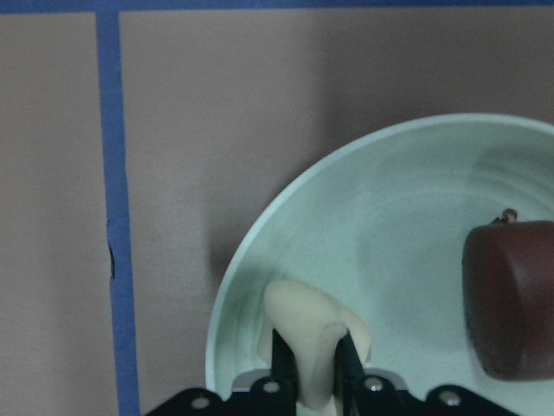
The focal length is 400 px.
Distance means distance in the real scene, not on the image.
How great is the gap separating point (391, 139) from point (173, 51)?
0.099m

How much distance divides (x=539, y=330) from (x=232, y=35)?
0.162 metres

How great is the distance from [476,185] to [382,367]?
90mm

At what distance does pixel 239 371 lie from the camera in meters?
0.169

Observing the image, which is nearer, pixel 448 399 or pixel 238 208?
pixel 448 399

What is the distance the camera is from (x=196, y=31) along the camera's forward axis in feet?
0.556

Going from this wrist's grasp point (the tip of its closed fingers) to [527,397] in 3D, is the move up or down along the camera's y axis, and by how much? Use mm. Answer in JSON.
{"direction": "down", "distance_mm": 28}

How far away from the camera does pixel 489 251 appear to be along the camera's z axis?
0.150 m

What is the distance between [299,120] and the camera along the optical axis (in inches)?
6.81

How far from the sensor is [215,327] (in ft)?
0.502

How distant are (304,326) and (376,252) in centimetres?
5.2

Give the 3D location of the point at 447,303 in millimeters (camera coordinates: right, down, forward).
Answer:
(74, 43, 178)

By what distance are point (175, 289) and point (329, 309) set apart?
7.4 centimetres

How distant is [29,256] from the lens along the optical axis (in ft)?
0.592

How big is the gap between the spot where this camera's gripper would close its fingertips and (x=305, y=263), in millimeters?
37

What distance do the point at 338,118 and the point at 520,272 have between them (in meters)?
0.091

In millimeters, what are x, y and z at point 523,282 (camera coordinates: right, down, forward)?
(84, 26, 138)

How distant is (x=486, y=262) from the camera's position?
5.95 inches

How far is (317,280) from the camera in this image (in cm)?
17.5

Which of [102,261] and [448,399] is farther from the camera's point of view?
[102,261]

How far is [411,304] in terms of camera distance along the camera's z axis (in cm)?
17.8

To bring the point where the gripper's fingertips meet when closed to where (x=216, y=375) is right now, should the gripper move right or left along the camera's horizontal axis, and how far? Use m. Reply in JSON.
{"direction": "left", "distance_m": 0.037}

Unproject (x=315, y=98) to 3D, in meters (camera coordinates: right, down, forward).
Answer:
(0.015, -0.047, 0.172)

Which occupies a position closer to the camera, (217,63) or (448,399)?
(448,399)

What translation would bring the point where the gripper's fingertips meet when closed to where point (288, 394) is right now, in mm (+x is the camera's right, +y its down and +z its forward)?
(-10, -7, -50)
